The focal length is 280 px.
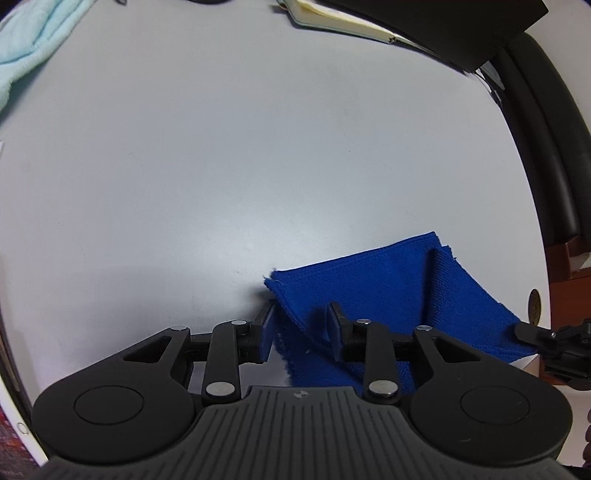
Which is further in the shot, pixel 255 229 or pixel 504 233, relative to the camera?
pixel 504 233

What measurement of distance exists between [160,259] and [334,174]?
14.1 centimetres

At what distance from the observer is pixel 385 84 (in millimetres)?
262

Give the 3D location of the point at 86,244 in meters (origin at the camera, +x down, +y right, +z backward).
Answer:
(0.001, -0.139, -0.139)

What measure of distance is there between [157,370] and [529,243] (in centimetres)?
45.4

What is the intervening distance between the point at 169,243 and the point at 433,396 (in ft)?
0.527

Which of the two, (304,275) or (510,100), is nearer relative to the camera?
(304,275)

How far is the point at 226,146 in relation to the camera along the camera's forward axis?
186mm

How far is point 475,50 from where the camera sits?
29.1 cm

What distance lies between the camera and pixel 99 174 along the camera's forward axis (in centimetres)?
15.0

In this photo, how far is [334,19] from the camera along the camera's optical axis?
0.781 ft

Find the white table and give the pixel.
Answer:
(221, 147)

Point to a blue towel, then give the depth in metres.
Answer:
(369, 288), 0.184 metres

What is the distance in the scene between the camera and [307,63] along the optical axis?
0.232 m

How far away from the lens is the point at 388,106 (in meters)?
0.253

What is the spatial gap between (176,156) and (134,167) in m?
0.031

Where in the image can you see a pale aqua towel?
(26,37)

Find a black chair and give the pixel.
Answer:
(546, 147)

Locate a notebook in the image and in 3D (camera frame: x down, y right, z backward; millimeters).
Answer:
(332, 18), at (-255, 34, -237)

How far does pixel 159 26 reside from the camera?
0.613 ft

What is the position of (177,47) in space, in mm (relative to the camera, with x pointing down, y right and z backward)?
(-180, -116, -189)

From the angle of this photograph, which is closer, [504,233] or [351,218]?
[351,218]
